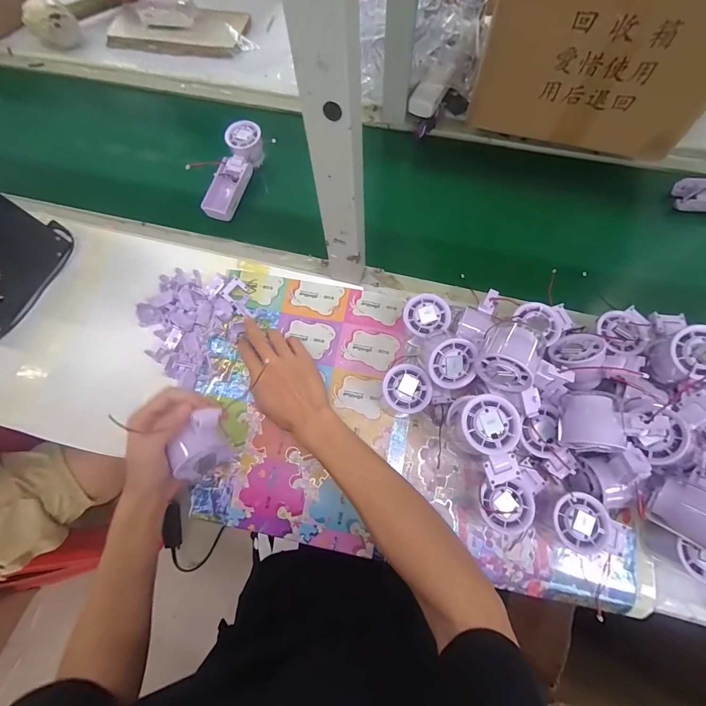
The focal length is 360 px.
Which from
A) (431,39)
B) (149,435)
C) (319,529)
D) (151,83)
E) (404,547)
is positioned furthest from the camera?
(151,83)

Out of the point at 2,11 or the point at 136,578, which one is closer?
the point at 136,578

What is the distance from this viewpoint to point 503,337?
1.266 ft

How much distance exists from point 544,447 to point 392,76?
59.0 centimetres

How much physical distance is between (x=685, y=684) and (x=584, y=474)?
562 millimetres

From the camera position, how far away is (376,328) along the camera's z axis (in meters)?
0.501

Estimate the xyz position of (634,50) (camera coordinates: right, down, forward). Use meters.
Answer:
(0.356, -0.383, 0.451)

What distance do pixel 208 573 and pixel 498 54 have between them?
4.401 ft

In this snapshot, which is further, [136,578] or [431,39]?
[431,39]

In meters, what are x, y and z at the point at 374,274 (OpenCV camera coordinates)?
(0.032, -0.117, 0.535)

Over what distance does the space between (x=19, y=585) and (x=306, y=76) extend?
1.355 m

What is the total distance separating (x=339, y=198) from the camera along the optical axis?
368mm

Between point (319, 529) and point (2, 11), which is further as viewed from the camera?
point (2, 11)

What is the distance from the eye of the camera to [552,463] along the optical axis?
0.411 meters

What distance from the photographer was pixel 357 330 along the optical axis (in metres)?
0.500

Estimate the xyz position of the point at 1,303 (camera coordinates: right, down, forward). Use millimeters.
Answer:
(-491, -70, 498)

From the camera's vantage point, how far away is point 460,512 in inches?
16.81

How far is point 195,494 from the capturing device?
0.447m

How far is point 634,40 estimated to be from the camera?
44.3 centimetres

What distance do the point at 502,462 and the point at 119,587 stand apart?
39.4 centimetres

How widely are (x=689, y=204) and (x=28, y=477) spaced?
3.769ft

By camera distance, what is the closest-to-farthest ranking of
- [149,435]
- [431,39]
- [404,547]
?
[404,547] < [149,435] < [431,39]

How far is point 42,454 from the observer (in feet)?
1.980
